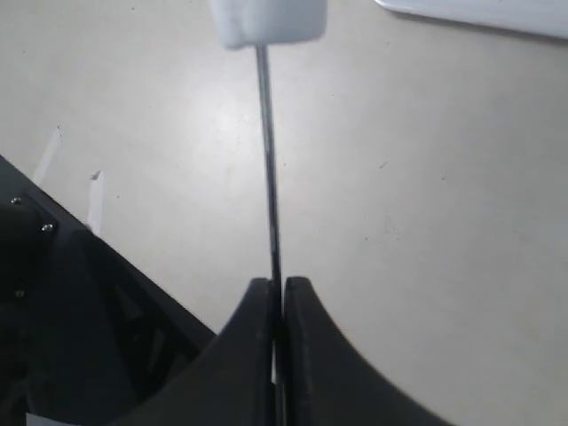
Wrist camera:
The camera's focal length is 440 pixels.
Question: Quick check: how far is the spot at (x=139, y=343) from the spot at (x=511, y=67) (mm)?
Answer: Around 334 mm, point to point.

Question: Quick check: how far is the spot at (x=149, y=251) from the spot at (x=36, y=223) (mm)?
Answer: Around 135 mm, point to point.

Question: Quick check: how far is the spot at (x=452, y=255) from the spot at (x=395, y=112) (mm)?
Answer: Around 98 mm, point to point.

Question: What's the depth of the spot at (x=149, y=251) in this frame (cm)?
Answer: Roughly 37.8 cm from the viewpoint.

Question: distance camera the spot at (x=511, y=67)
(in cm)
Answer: Estimated at 25.4 cm.

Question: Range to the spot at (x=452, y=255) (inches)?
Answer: 9.8 in from the camera.

